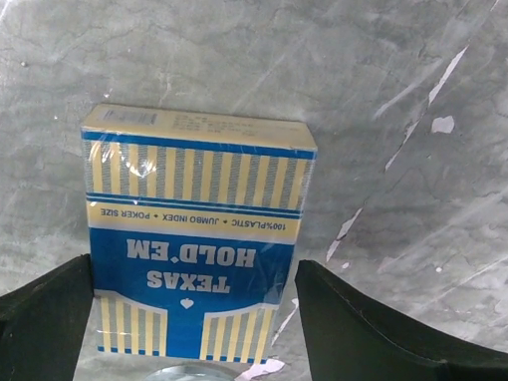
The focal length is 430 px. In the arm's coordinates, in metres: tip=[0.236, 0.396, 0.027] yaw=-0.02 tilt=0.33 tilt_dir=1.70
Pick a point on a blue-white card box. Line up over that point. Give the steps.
Blue-white card box: at (198, 243)
Spot straight below the gripper: (193, 265)
Offset right in the picture ≈ 0.003 m
Offset up in the picture ≈ 0.017 m
Picture right, in the arm's axes = (cos(yaw), sin(yaw)) = (cos(-0.02), sin(-0.02)) = (1.000, -0.020)
Picture up, in the arm's axes = (-sin(yaw), cos(yaw)) = (0.020, 1.000)
Move = offset right × picture right + offset up × picture up = 0.003 × (1.000, -0.020) + 0.017 × (0.020, 1.000) = (0.003, 0.017) m
New position = tip + move = (0.236, 0.396) + (0.003, 0.017) = (0.239, 0.413) m
Length of the move = √(0.003² + 0.017²) = 0.017 m
Already lined up (within 0.02 m)? 0.017 < 0.02, so yes
